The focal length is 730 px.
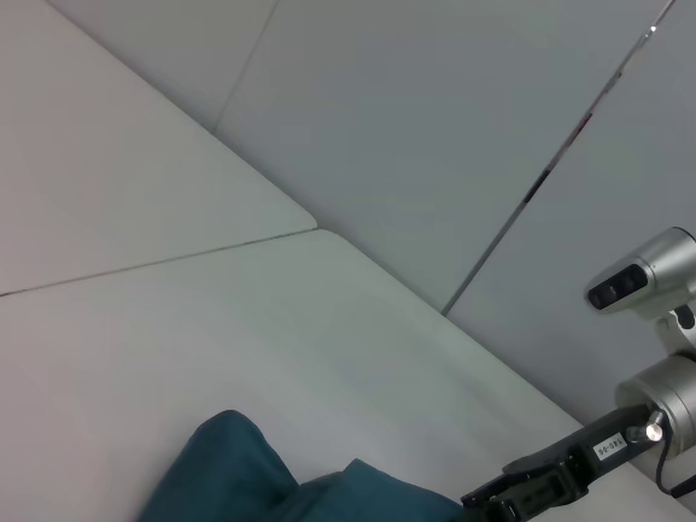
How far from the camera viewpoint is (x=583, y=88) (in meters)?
0.743

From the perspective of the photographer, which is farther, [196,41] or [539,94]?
[196,41]

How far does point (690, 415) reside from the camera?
48.3 centimetres

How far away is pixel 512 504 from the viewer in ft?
1.466

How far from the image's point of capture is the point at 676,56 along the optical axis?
0.702 m

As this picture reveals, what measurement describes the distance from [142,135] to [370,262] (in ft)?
0.967

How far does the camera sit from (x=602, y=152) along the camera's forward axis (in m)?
0.745

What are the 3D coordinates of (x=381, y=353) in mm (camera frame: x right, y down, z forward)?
(32, 87, 686)

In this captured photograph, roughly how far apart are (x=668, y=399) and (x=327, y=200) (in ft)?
1.642

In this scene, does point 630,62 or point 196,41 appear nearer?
point 630,62

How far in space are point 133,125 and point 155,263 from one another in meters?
0.281

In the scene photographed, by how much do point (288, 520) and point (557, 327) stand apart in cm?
47.2

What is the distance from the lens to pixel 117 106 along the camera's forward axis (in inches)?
33.77

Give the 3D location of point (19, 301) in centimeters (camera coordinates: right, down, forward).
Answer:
(-21.4, 2.7, 48.3)

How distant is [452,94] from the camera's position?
0.802 meters

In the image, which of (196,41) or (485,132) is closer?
(485,132)

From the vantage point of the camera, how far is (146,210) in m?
0.683
